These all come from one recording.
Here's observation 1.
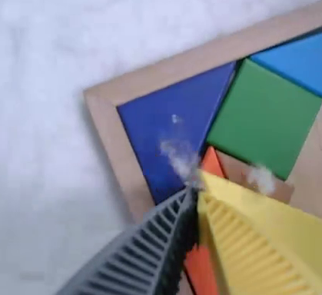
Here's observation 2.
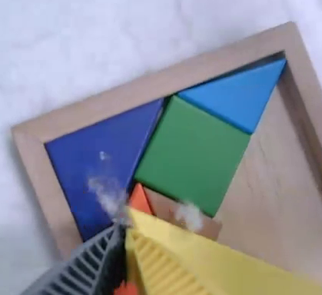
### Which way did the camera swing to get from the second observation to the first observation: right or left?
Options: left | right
left

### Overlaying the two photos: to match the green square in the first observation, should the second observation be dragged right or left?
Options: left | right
right

